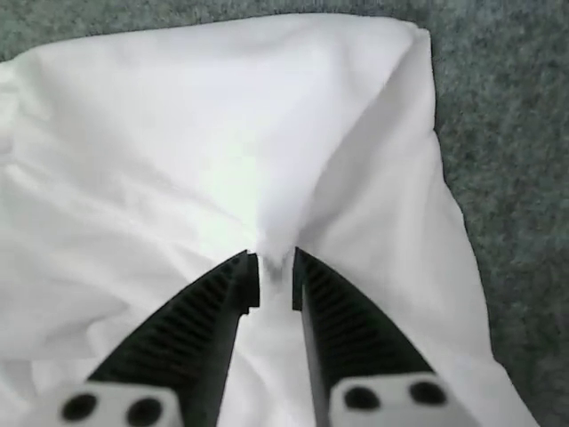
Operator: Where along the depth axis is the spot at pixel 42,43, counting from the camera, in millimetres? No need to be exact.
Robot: About 155 mm from the camera.
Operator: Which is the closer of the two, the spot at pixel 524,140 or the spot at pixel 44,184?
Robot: It looks like the spot at pixel 524,140 is nearer.
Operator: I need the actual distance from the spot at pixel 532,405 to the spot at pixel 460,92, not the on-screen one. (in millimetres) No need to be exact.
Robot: Somewhere around 125 mm.
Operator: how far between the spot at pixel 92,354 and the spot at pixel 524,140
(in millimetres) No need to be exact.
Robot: Somewhere around 188 mm.
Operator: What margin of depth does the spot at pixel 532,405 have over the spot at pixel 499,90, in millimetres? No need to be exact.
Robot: Around 23 mm, I think.
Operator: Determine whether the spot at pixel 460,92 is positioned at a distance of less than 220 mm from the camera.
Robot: Yep.
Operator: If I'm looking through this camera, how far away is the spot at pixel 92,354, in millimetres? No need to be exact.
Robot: I'd say 173 mm.
